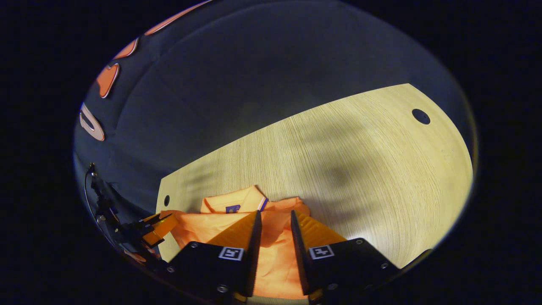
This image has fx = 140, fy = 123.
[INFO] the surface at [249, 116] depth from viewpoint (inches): 11.3
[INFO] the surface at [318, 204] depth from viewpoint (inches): 7.2
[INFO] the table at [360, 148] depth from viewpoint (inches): 7.8
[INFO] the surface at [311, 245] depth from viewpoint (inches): 3.1
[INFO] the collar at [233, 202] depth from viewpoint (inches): 9.6
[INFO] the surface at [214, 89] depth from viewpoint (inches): 7.9
